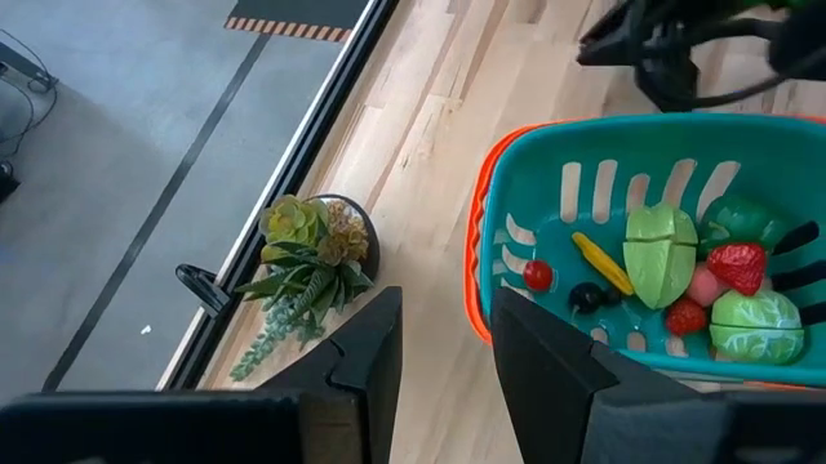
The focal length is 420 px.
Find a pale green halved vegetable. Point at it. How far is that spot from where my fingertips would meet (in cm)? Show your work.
Where the fingertips would meet: at (454, 308), depth ≈ 11.0 cm
Pale green halved vegetable: at (661, 251), depth ≈ 29.9 cm
Forward = object depth - fingertip depth = 29.9 - 11.0 = 18.9 cm
Right of the fingertips ≈ 16.7 cm
Down from the fingertips ≈ -0.7 cm
Straight-line distance = √(forward² + right² + down²) = √(18.9² + 16.7² + (-0.7)²) = 25.2 cm
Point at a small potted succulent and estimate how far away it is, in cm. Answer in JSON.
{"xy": [310, 245], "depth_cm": 32.4}
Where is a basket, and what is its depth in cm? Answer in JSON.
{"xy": [509, 193], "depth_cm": 32.6}
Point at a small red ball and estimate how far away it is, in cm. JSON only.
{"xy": [538, 273], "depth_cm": 33.9}
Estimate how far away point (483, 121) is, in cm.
43.0
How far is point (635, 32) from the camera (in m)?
0.309
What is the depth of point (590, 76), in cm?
41.5
